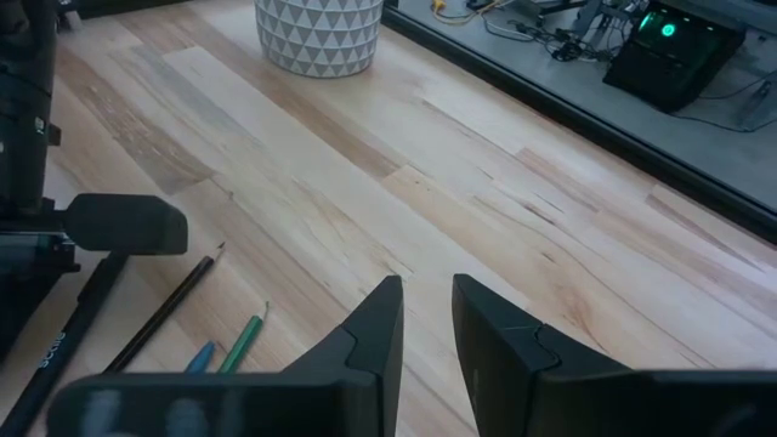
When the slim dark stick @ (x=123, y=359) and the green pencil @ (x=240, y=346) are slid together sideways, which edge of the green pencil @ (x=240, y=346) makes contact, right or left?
Left

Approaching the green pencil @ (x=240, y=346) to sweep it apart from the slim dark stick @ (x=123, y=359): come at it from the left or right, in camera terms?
Left

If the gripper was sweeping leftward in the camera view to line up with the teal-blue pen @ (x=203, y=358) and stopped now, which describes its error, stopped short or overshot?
Stopped short

